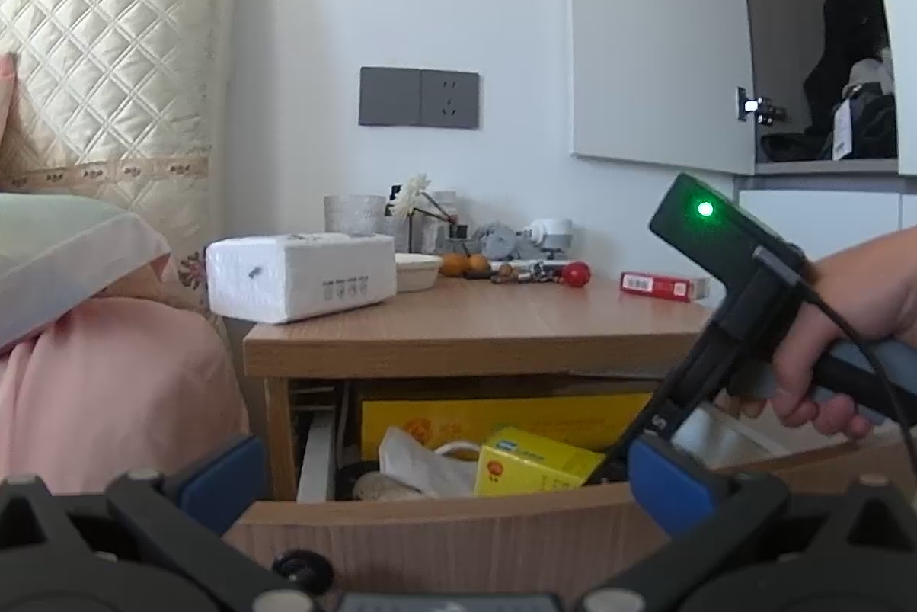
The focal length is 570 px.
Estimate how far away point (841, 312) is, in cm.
20.7
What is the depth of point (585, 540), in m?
0.209
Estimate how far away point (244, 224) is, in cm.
75.6
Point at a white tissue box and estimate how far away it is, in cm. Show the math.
Location: (277, 277)
Opposite edges: (299, 235), (303, 318)
Size in pixels = sqrt((303 - 299)**2 + (318 - 235)**2) = 83 px
True size ~ 5.9 cm
Depth = focal length * true size / size in pixels = 570 * 5.9 / 83 = 40.5 cm
